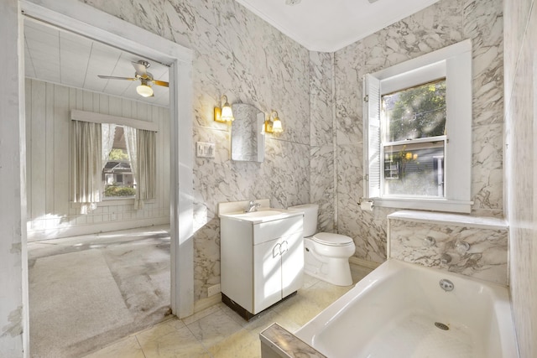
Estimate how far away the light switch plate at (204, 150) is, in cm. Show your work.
Opposite edges: (195, 149), (215, 149)
True span ≈ 17.5 cm
Apparent span = 215 - 195 = 20 px
Focal length ≈ 210 px
Distance from the camera = focal length · true span / apparent span = 210 · 17.5 / 20 = 183.8 cm
